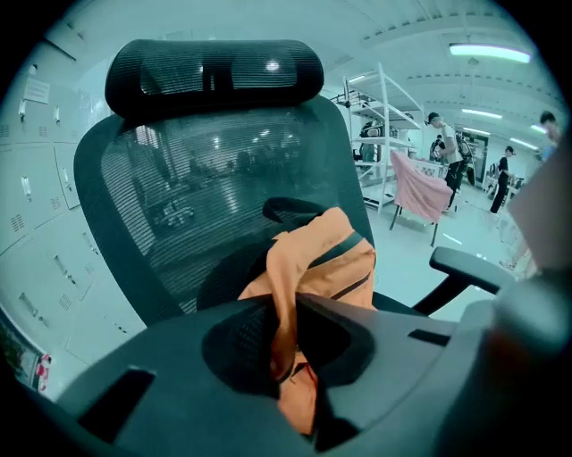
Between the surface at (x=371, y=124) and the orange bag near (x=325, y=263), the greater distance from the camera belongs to the surface at (x=371, y=124).
